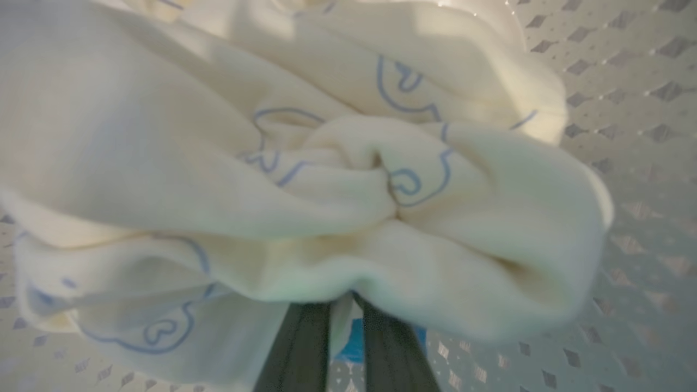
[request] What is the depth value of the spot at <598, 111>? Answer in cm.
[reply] approx. 15.2 centimetres
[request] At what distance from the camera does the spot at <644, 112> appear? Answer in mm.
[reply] approx. 153 millimetres
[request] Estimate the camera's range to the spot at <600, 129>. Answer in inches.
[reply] approx. 6.1 inches
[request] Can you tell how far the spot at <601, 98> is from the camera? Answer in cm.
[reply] approx. 15.0 centimetres
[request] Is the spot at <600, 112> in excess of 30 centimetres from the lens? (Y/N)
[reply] N
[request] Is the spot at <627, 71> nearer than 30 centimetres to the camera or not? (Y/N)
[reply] Y
